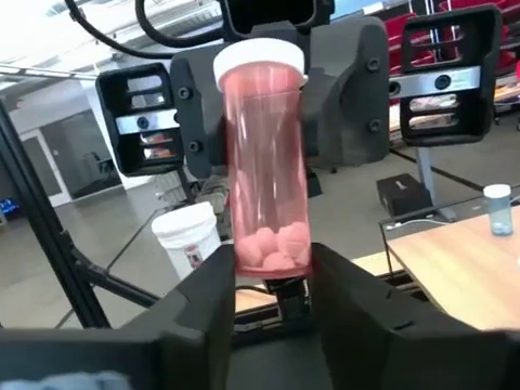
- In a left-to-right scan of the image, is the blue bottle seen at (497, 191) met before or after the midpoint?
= after
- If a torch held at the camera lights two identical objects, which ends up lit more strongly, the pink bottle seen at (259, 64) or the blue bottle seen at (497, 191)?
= the pink bottle
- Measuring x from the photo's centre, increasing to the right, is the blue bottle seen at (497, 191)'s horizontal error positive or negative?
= positive
